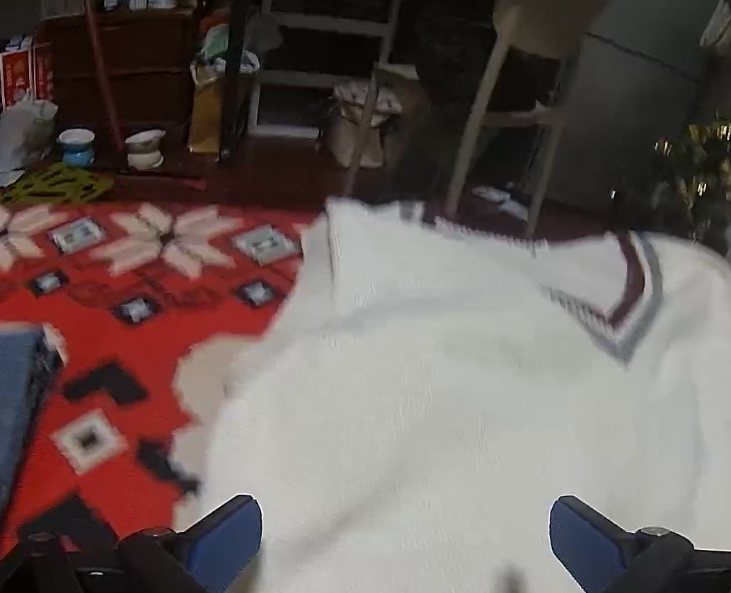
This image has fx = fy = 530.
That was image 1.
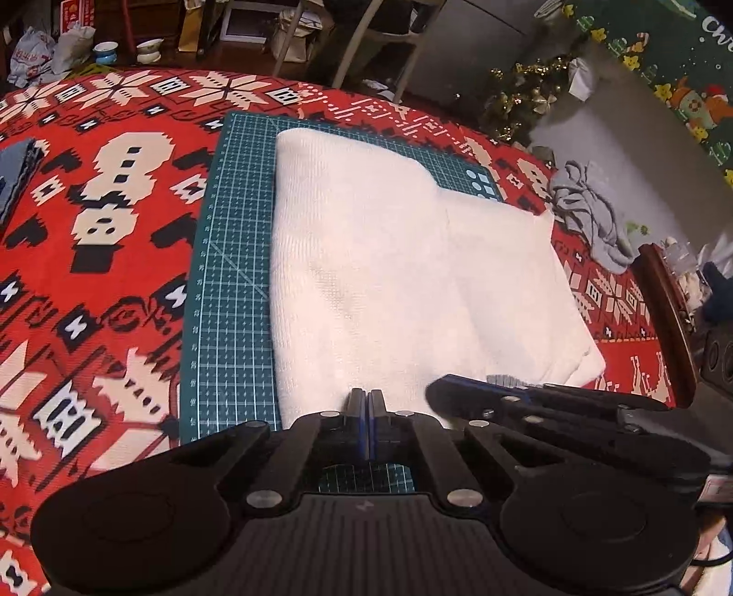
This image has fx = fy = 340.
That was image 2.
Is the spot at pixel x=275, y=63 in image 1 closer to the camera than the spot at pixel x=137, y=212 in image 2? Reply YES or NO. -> NO
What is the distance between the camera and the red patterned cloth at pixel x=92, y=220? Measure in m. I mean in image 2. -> 0.17
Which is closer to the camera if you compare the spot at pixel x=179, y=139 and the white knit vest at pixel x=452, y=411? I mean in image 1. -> white knit vest at pixel x=452, y=411
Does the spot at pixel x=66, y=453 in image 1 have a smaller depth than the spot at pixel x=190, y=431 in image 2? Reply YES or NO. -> NO
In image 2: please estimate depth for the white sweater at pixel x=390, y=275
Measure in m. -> 0.20
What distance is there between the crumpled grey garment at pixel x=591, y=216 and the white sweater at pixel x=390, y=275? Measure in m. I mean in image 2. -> 0.38
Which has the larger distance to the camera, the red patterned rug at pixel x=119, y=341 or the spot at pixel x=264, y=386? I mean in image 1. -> red patterned rug at pixel x=119, y=341
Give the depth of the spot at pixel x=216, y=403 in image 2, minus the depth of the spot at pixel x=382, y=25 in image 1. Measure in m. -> -1.47
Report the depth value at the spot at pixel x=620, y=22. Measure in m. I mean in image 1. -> 1.30
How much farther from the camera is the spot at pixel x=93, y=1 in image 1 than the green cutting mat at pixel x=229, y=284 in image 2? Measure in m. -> 1.11
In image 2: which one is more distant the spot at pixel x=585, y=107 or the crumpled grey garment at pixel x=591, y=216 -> spot at pixel x=585, y=107
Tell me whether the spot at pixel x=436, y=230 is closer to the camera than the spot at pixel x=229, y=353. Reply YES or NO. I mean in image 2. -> NO
